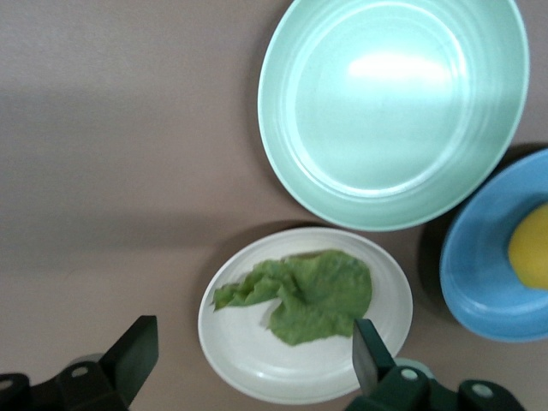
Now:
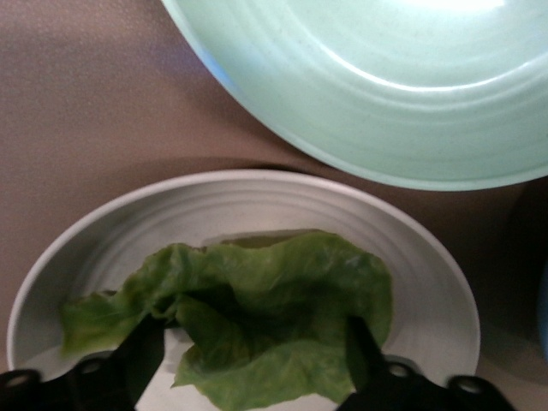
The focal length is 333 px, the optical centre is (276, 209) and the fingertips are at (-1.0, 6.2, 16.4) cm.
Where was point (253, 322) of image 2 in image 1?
[306, 295]
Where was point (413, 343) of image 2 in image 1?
[383, 303]
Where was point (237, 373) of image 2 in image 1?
[297, 323]
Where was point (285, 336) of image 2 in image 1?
[321, 302]
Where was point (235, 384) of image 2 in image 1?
[295, 329]
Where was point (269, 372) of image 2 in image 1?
[313, 322]
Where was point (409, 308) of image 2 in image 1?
[379, 285]
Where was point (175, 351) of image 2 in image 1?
[266, 313]
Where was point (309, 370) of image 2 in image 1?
[332, 320]
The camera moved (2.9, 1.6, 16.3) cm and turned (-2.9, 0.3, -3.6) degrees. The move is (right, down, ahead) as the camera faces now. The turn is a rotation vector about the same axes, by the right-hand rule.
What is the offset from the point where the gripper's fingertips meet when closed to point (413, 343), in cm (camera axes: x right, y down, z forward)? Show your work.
Same point in image 1: (383, 303)
Lens distortion: small
Corrected for the turn = (383, 303) rotated by (2.9, -0.3, 3.6) degrees = (374, 291)
Shift in y = 291 - 343 = -52 px
Pixels from centre = 291 - 209 = 82 px
Depth = (focal length * move down - pixels from centre * move ahead) / shift = (333 * 1.6 - 82 * 16.3) / (-52) = (532.8 - 1336.6) / (-52) = -803.8 / (-52) = 15.5 cm
Right of the camera = (x - centre x) * depth / focal length = (413 - 276) * 15.5 / 333 = 6.4 cm
Down from the camera = (y - centre y) * depth / focal length = (343 - 209) * 15.5 / 333 = 6.2 cm
From the fingertips = (right, down, depth) - fingertips = (6.4, 6.2, 15.5) - (-1.0, 6.2, 16.4) = (7.4, 0.0, -0.9) cm
If I closed now, would that point be between the fingertips? no
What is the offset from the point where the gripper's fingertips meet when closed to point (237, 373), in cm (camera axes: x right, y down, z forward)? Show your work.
Same point in image 1: (297, 323)
Lens distortion: small
Corrected for the turn = (297, 323) rotated by (2.9, -0.3, 3.6) degrees = (288, 305)
Shift in y = 305 - 373 = -68 px
Pixels from centre = 305 - 209 = 96 px
Depth = (focal length * move down - pixels from centre * move ahead) / shift = (333 * 1.6 - 96 * 16.3) / (-68) = (532.8 - 1564.8) / (-68) = -1032 / (-68) = 15.2 cm
Right of the camera = (x - centre x) * depth / focal length = (237 - 276) * 15.2 / 333 = -1.8 cm
Down from the camera = (y - centre y) * depth / focal length = (373 - 209) * 15.2 / 333 = 7.5 cm
From the fingertips = (right, down, depth) - fingertips = (-1.8, 7.5, 15.2) - (-1.0, 6.2, 16.4) = (-0.8, 1.3, -1.2) cm
If I closed now, would that point be between the fingertips? maybe
